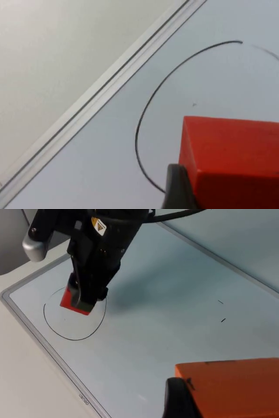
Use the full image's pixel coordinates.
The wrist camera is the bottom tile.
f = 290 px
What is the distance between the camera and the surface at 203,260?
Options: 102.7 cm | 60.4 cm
60.4 cm
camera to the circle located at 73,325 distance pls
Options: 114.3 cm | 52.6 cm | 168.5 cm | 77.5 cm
52.6 cm
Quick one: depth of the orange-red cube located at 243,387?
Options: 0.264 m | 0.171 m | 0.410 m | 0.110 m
0.110 m
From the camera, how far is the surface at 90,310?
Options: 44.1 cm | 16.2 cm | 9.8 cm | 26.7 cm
44.1 cm
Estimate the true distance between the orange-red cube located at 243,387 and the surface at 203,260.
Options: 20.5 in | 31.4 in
20.5 in
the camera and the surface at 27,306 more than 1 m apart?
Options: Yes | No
No
